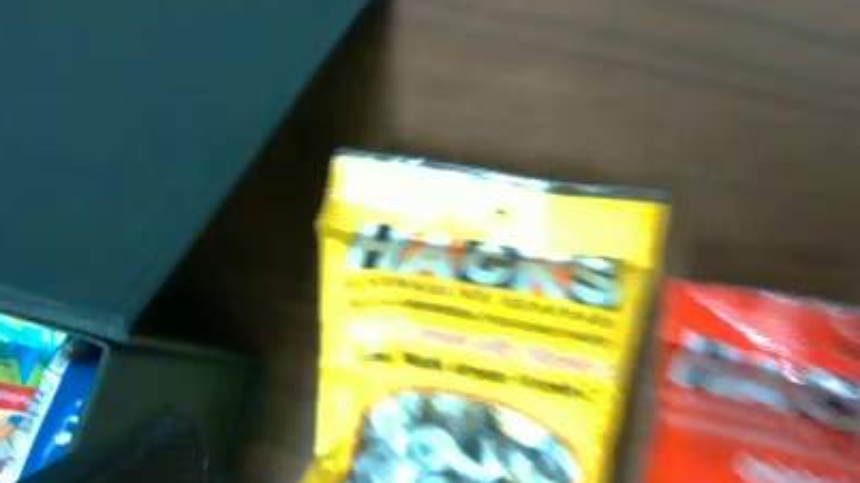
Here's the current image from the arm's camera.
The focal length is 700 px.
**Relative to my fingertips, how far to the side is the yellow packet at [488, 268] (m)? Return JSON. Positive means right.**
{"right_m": -0.014}

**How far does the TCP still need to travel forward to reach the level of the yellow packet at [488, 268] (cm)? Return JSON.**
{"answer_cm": 12.3}

